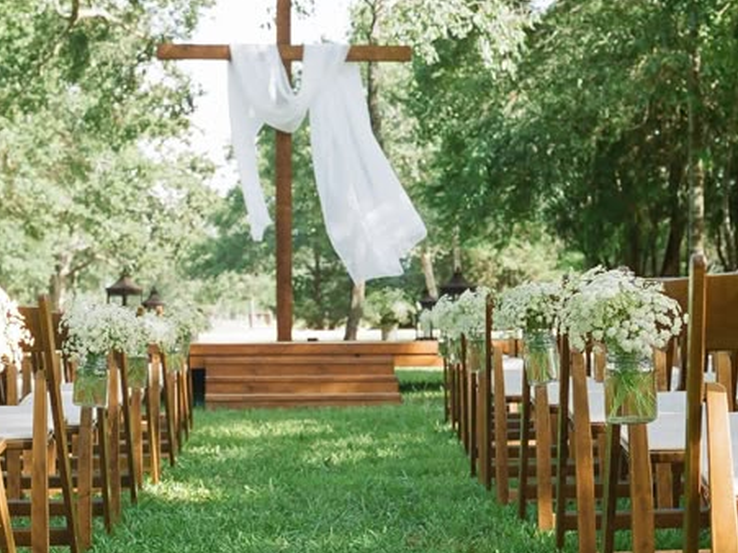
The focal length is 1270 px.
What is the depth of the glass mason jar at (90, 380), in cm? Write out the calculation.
Opposite edges: (91, 353), (88, 407)
Actual size ≈ 21.2 cm
Size in the image = √((91 − 88)² + (407 − 353)²) = 54 px
Distance = focal length × actual size ÷ size in the image = 1270 × 21.2 ÷ 54 = 498.6 cm
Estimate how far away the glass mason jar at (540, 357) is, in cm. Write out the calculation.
Opposite edges: (538, 329), (543, 384)
Actual size ≈ 22.8 cm
Size in the image = √((543 − 538)² + (384 − 329)²) = 55 px
Distance = focal length × actual size ÷ size in the image = 1270 × 22.8 ÷ 55 = 526.5 cm
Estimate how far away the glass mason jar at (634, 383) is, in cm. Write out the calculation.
Opposite edges: (630, 353), (630, 424)
Actual size ≈ 20.0 cm
Size in the image = 424 − 353 = 71 px
Distance = focal length × actual size ÷ size in the image = 1270 × 20.0 ÷ 71 = 357.7 cm
